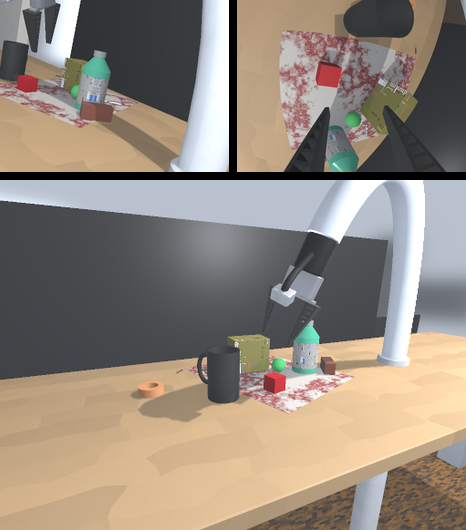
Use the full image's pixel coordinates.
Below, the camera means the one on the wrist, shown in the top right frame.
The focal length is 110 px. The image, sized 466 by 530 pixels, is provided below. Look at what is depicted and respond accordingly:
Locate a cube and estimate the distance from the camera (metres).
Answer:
(328, 74), 0.182 metres

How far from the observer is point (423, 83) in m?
0.656

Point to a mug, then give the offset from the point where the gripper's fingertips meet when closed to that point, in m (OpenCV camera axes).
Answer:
(371, 21), offset (0.018, -0.109, -0.006)

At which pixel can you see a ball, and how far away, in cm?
[353,119], 24.8 cm

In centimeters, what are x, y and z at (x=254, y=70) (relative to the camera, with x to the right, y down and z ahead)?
(-18.6, -3.0, 15.2)

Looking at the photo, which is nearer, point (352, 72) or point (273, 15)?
point (273, 15)

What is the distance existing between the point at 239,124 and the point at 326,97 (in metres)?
0.253

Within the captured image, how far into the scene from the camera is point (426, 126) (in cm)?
54.2

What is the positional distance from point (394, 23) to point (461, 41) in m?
0.774

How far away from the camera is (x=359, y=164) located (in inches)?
17.08

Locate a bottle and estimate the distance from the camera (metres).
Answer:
(340,151), 0.200 metres

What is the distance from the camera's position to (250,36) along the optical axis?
0.125m

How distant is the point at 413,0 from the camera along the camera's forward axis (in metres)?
0.204

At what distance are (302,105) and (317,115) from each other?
0.044 meters

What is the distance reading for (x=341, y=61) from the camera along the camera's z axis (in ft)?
0.721

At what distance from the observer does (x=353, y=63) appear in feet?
0.761

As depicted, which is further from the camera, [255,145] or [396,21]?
[255,145]

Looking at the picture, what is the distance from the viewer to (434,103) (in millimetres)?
549

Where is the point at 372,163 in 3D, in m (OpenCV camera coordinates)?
(0.177, 0.648, 0.748)

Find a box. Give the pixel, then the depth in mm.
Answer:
[388, 98], 230 mm

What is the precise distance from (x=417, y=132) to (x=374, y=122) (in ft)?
1.822

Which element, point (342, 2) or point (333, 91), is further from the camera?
point (333, 91)
